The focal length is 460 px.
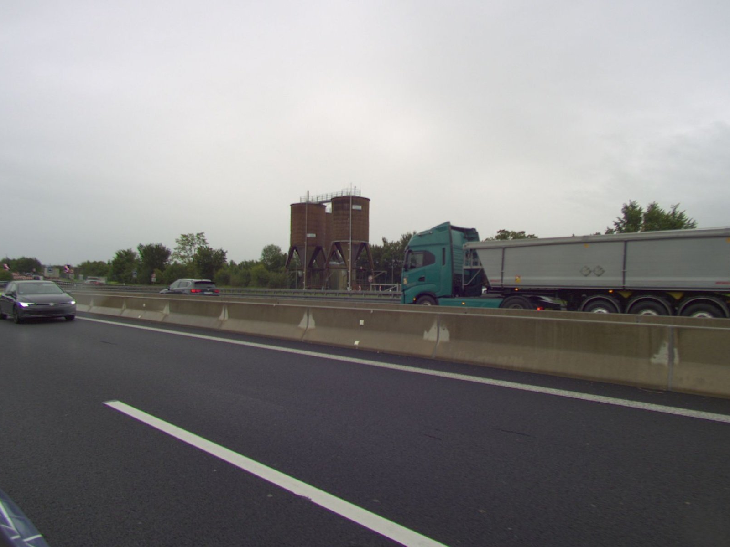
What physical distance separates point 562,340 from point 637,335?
973 millimetres

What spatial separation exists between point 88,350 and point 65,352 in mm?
416

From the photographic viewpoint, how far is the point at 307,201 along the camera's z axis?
7961 centimetres

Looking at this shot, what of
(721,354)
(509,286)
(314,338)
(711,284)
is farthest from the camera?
(509,286)

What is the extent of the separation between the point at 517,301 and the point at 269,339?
9.33m

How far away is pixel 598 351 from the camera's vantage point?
648 cm

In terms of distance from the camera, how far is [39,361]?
8258mm

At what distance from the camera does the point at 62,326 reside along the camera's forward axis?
14654mm

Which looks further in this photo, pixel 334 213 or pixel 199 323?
pixel 334 213

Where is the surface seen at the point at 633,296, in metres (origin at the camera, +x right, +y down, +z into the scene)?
(8.26, 0.69, 14.18)

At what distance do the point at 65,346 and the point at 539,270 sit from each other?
52.0ft

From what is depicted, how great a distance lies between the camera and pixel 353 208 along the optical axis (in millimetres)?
71166

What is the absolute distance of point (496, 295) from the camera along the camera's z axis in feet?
55.2

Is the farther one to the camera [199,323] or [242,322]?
[199,323]

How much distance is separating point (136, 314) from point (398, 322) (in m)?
11.8

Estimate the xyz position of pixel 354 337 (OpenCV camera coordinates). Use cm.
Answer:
(-23, 128, 942)

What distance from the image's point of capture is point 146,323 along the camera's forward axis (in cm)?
1536

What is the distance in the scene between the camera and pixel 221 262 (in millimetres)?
79252

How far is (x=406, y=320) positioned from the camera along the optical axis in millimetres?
8717

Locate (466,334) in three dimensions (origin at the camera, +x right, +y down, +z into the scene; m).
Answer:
(1.75, 1.02, 7.88)

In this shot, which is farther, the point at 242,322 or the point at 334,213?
the point at 334,213

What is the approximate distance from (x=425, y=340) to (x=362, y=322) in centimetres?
144

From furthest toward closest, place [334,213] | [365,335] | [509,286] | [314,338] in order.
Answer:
[334,213]
[509,286]
[314,338]
[365,335]
